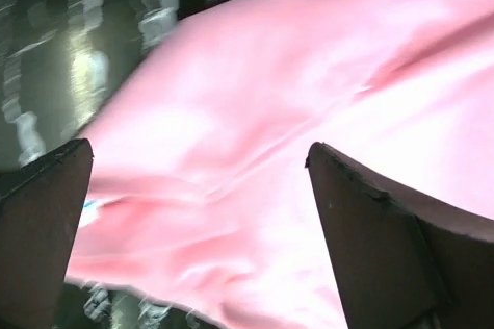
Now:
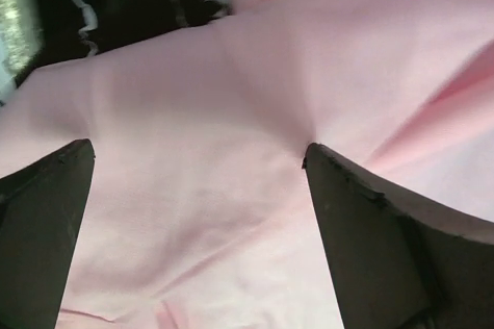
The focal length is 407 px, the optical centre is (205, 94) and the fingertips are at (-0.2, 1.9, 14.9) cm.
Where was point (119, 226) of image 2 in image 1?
[218, 119]
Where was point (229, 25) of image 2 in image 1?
out of view
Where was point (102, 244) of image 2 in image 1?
[207, 131]
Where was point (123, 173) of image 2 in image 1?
[227, 79]
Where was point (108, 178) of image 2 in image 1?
[217, 84]
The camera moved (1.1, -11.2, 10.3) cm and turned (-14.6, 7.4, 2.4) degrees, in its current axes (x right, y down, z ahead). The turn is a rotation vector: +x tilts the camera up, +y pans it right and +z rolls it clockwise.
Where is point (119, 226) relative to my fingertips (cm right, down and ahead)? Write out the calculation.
Same point in image 1: (218, 119)
Lens distortion: small
With the camera's turn undone = (218, 119) rotated by (14.6, -7.4, -2.4) degrees = (164, 15)
Parallax in y = 15 - 226 = -211 px
Pixels from centre = 15 - 94 = -79 px
Depth = (focal length * move down - pixels from centre * move ahead) / parallax = (407 * (-11.2) - (-79) * 10.3) / (-211) = (-4558.4 - (-813.7)) / (-211) = -3744.7 / (-211) = 17.7 cm
Right of the camera = (x - centre x) * depth / focal length = (119 - 205) * 17.7 / 407 = -3.7 cm
Down from the camera = (y - centre y) * depth / focal length = (226 - 94) * 17.7 / 407 = 5.7 cm
Offset = (right, down, depth) - fingertips = (-3.7, 5.7, 17.7) - (-0.2, 1.9, 14.9) = (-3.5, 3.8, 2.8) cm
Between the fingers? no
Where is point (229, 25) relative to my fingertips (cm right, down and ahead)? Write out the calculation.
Same point in image 1: out of view, so can't triangulate
Estimated depth ≈ 14.9 cm
Right of the camera = (x - centre x) * depth / focal length = (229 - 205) * 14.9 / 407 = 0.9 cm
Down from the camera = (y - centre y) * depth / focal length = (25 - 94) * 14.9 / 407 = -2.5 cm
Offset = (right, down, depth) - fingertips = (0.9, -2.5, 14.9) - (-0.2, 1.9, 14.9) = (1.1, -4.4, 0.0) cm
Between the fingers? no
